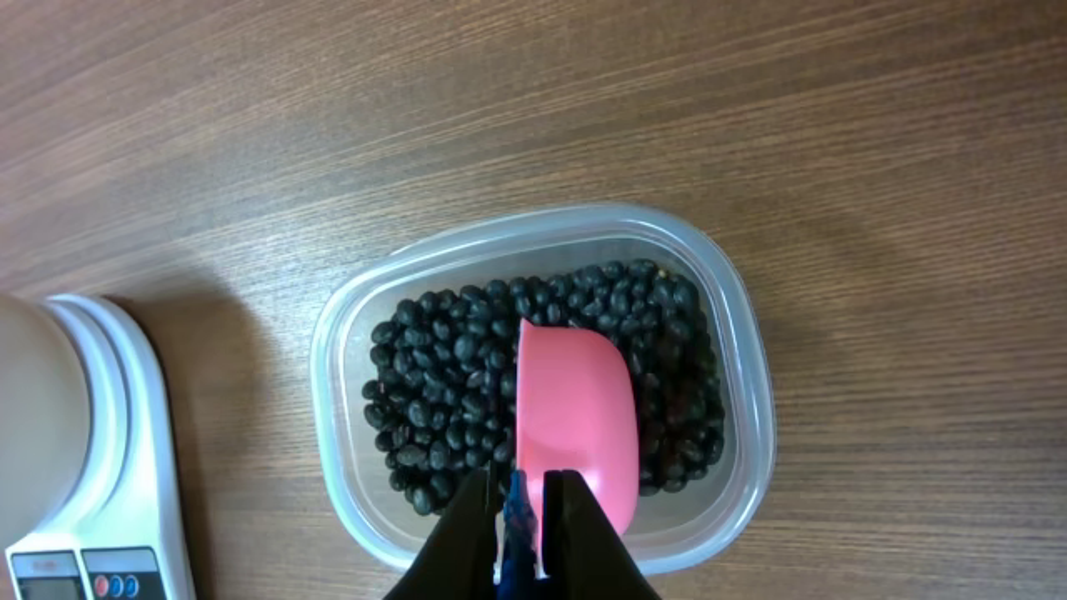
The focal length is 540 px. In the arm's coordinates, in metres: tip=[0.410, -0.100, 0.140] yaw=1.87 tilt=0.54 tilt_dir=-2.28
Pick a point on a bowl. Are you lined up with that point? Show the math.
Bowl: pixel (542, 242)
Going straight down, the gripper lands at: (624, 396)
Error right in the image ~ -0.022 m
Error up in the image ~ 0.056 m
Image right, in the arm's axes = (cos(yaw), sin(yaw)) = (cos(1.87), sin(1.87)) = (-0.295, 0.956)
Image up, in the arm's axes = (-sin(yaw), cos(yaw)) = (-0.956, -0.295)
Move = error right * image right + error up * image up = -0.022 * (-0.295, 0.956) + 0.056 * (-0.956, -0.295) = (-0.047, -0.038) m
Goal = tip + move = (0.410, -0.100) + (-0.047, -0.038) = (0.363, -0.138) m
Distance to move = sqrt((-0.047)**2 + (-0.038)**2) = 0.060 m
Lined up (within 0.02 m)? 0.060 >= 0.02, so no
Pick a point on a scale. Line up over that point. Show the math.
Scale: pixel (105, 550)
Going straight down, the gripper lands at: (624, 396)
Error right in the image ~ -0.316 m
Error up in the image ~ -0.114 m
Image right, in the arm's axes = (cos(yaw), sin(yaw)) = (cos(1.87), sin(1.87)) = (-0.295, 0.956)
Image up, in the arm's axes = (-sin(yaw), cos(yaw)) = (-0.956, -0.295)
Move = error right * image right + error up * image up = -0.316 * (-0.295, 0.956) + (-0.114) * (-0.956, -0.295) = (0.202, -0.268) m
Goal = tip + move = (0.410, -0.100) + (0.202, -0.268) = (0.612, -0.368) m
Distance to move = sqrt(0.202**2 + (-0.268)**2) = 0.336 m
Lined up to begin with (within 0.02 m)? 0.336 >= 0.02, so no
